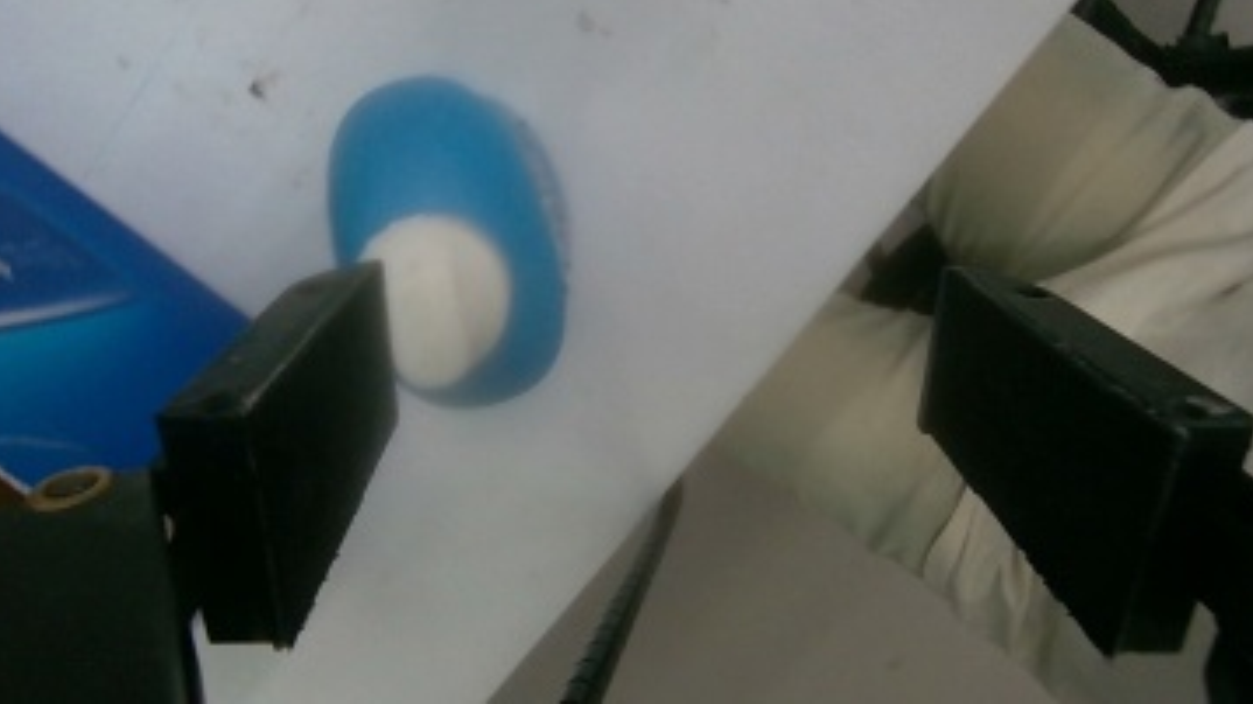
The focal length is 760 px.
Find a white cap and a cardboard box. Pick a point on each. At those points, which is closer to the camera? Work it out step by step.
White cap: pixel (446, 285), depth: about 14.8 cm
Cardboard box: pixel (29, 327), depth: about 23.6 cm
Compare the depths: 14.8 < 23.6
Closer to the camera: white cap
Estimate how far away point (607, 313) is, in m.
0.348
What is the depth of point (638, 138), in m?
0.334
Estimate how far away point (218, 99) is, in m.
0.328
